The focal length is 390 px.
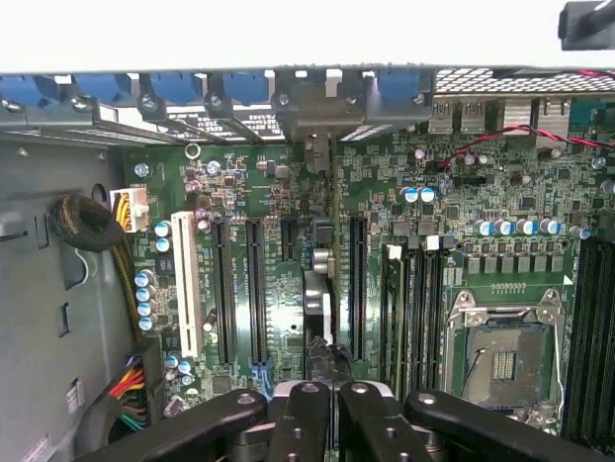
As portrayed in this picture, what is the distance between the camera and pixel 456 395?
25.0 centimetres

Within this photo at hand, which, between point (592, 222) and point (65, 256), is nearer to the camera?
point (65, 256)

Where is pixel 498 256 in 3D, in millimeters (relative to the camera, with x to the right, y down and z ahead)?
(117, 16, 236)

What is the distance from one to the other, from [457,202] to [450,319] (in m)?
0.073

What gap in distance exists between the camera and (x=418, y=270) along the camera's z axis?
0.773ft

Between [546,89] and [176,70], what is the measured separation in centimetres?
17.7

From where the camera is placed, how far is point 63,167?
0.179 metres

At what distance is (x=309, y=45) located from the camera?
0.076m

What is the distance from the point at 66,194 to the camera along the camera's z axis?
181mm

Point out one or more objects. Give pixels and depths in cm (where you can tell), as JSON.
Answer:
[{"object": "gpu", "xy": [321, 291]}, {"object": "motherboard", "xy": [506, 241], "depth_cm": 23.7}]

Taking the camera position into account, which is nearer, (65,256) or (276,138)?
(65,256)

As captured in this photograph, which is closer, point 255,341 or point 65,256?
point 65,256

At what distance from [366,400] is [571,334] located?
0.703ft

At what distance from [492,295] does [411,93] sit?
0.176m

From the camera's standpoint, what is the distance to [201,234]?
0.232 m

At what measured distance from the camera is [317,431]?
0.084m

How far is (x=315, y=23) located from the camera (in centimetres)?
7.5

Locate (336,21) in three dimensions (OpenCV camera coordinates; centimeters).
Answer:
(0.6, -4.0, 7.5)
